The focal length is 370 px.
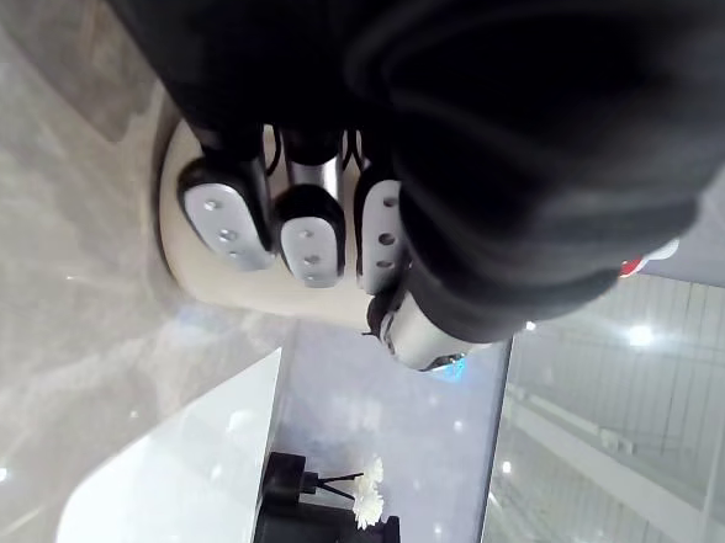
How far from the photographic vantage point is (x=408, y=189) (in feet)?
0.246

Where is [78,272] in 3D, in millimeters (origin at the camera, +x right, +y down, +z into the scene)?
(-96, 1, 126)

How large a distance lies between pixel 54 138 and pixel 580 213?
0.136 m

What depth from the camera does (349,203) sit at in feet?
0.445

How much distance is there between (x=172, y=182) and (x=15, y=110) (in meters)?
0.071

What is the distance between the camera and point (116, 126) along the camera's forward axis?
0.133m

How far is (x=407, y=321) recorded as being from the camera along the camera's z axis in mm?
105

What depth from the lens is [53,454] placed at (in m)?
0.122

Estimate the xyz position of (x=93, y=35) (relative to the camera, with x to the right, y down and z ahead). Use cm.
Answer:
(-8.0, -7.0, 11.5)

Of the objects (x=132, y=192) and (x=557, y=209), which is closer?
(x=557, y=209)

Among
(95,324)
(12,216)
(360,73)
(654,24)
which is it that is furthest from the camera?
(95,324)

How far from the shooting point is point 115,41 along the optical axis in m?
0.125

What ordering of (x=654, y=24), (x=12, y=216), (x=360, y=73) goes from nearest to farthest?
(x=654, y=24) < (x=360, y=73) < (x=12, y=216)

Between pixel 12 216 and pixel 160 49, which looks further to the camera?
pixel 12 216

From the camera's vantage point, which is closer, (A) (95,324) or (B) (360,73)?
(B) (360,73)

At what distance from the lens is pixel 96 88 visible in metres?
0.121

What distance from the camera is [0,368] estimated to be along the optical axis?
10.0 centimetres

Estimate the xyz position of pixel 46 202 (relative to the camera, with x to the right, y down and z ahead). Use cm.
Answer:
(-9.2, -2.0, 11.0)

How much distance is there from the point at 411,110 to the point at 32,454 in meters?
0.146

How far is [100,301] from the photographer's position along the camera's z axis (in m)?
0.139

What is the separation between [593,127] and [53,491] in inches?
7.22

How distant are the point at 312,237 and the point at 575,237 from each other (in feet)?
0.208

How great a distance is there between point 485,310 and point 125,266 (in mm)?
140
